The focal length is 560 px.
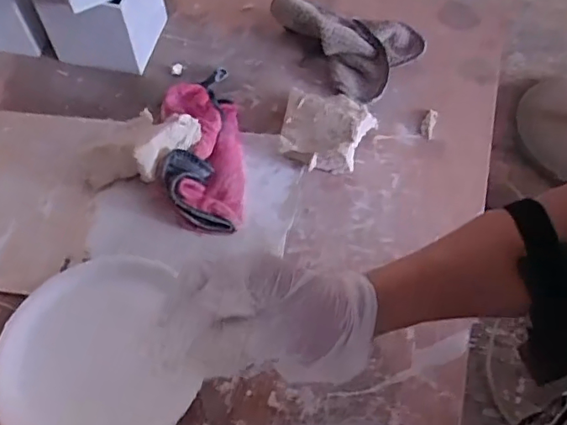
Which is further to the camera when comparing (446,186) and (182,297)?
(446,186)

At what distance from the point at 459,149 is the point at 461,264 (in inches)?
12.94

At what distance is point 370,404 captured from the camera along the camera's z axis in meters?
0.506

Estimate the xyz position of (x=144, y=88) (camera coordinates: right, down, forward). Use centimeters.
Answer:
(-17.9, -16.1, 73.1)

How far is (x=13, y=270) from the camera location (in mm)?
581

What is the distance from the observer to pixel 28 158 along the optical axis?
664 millimetres

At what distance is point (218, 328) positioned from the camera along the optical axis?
33.3 cm

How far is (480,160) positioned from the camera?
2.126 ft

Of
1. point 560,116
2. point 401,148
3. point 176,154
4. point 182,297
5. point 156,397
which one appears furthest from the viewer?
point 560,116

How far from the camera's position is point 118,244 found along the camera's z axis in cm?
58.8

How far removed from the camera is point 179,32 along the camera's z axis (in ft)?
2.573

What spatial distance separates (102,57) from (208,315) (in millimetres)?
516

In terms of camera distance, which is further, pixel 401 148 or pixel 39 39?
pixel 39 39

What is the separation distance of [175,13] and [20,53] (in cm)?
21.4

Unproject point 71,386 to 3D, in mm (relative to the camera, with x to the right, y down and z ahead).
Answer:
(-168, 139, 459)

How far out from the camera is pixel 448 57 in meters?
0.739

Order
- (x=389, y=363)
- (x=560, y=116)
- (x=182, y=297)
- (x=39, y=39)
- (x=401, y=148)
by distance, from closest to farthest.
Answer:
1. (x=182, y=297)
2. (x=389, y=363)
3. (x=401, y=148)
4. (x=39, y=39)
5. (x=560, y=116)

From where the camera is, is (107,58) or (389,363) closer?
(389,363)

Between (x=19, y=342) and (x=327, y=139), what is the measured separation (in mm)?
361

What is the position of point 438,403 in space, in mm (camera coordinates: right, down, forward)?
(141, 172, 501)

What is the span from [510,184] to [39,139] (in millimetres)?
1172

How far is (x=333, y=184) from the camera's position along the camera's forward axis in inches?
25.06

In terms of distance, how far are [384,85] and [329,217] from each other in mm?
198
